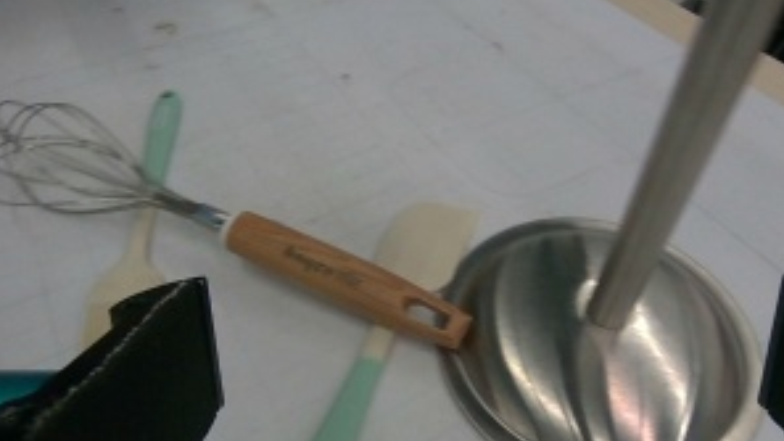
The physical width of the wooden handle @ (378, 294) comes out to 2.2 cm.
